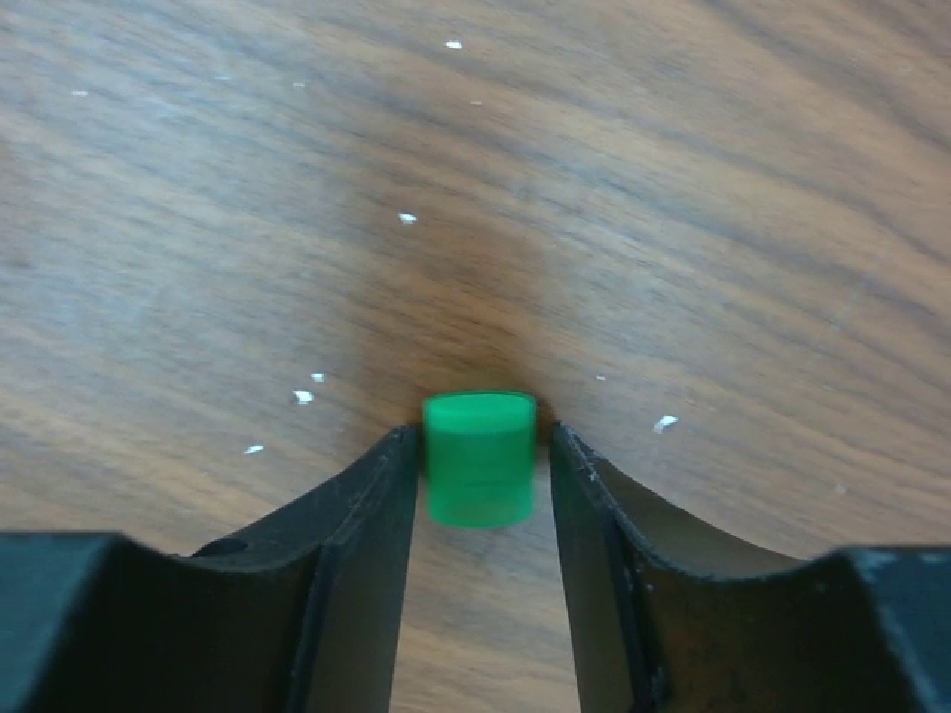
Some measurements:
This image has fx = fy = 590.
Tell me if the green cap is wider than 5 cm. no
Estimate depth: the green cap. Answer in cm. A rough figure will do. Roughly 14 cm.
